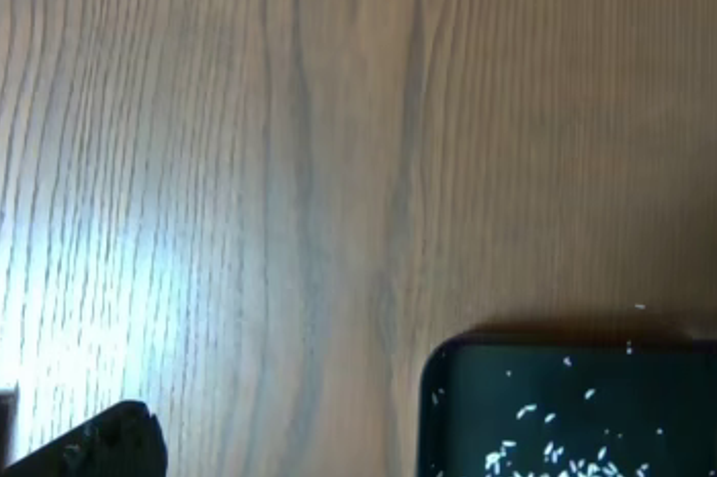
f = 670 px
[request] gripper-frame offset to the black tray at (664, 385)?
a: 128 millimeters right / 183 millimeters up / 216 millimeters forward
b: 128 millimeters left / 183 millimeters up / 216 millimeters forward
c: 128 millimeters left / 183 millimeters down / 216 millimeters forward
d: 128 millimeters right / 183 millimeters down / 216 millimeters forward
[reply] d: 128 millimeters right / 183 millimeters down / 216 millimeters forward
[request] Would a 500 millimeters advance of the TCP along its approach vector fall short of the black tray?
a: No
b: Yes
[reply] a: No
